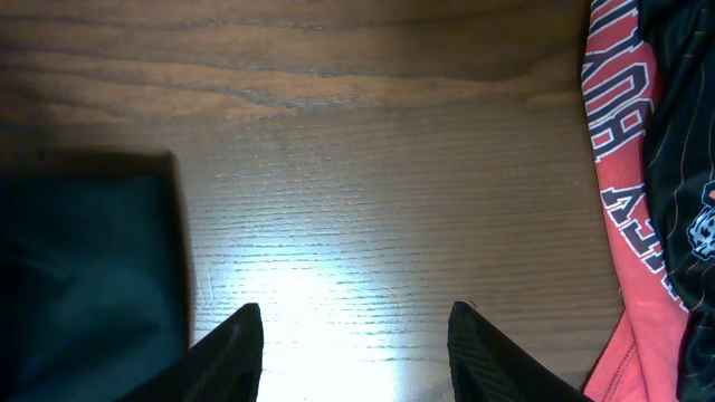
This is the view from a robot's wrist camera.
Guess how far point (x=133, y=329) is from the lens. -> 0.230 m
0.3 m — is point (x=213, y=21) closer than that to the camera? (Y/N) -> Y
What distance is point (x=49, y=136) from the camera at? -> 0.224 m
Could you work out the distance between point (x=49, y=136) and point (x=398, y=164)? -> 0.218 m
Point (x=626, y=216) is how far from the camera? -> 0.219 m
